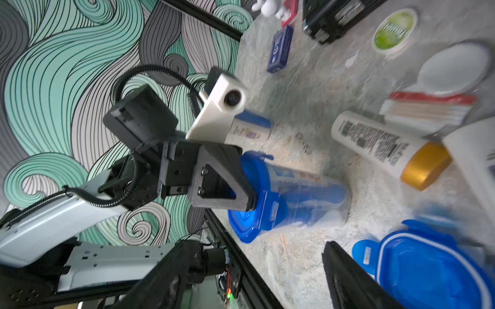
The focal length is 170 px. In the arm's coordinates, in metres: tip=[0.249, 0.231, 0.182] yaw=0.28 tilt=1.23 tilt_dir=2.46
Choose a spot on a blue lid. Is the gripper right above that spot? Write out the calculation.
Blue lid: pixel (420, 267)
Going straight down, the gripper lands at: (396, 245)
Gap right in the picture ≈ 0.014 m
Gap up in the picture ≈ -0.016 m
Picture right, in the arm's axes = (cos(yaw), sin(yaw)) = (cos(0.28), sin(0.28)) = (0.961, 0.276)
Picture up, in the arm's axes = (-sin(yaw), cos(yaw)) = (-0.276, 0.961)
Move = gap right × picture right + gap up × picture up = 0.014 × (0.961, 0.276) + (-0.016) × (-0.276, 0.961) = (0.018, -0.012) m
New position = tip + move = (0.249, 0.231) + (0.018, -0.012) = (0.267, 0.219) m
Length of the move = √(0.018² + (-0.012)²) = 0.022 m
Lined up (within 0.02 m)? 0.022 ≥ 0.02, so no
